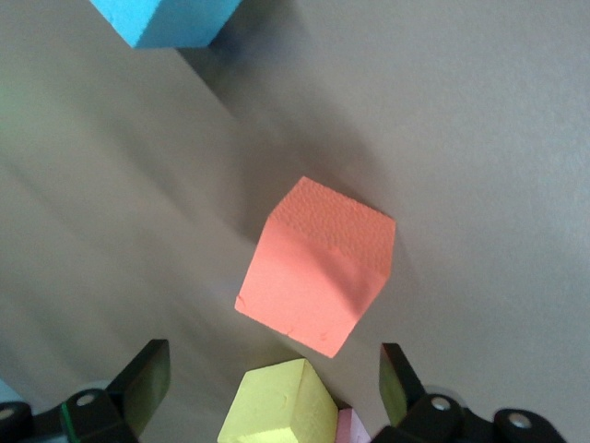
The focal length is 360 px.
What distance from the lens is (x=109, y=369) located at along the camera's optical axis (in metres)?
0.365

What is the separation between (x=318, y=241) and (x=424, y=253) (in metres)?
0.081

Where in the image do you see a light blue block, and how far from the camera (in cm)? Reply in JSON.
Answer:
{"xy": [166, 18], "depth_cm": 14.2}

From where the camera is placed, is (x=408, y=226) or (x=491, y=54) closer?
(x=491, y=54)

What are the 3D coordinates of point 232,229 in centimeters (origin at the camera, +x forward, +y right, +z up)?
(24.0, -4.4, -0.3)

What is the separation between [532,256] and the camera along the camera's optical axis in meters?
0.190

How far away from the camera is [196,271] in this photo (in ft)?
0.877

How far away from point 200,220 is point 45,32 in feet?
0.477

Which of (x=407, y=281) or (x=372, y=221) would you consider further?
(x=407, y=281)

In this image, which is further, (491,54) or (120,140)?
(120,140)

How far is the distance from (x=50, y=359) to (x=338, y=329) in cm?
37.7

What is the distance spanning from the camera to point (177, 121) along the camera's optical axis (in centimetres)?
21.6

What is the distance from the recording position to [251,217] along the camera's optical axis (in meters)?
0.231

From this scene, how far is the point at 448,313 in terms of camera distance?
220mm

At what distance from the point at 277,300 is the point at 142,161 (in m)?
0.136

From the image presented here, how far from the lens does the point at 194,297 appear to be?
28.1cm

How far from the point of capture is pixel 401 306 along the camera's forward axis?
228mm

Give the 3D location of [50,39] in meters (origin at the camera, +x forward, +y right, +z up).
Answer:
(0.216, -0.151, 0.113)

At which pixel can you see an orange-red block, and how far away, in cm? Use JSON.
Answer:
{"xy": [318, 268], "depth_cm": 16.3}
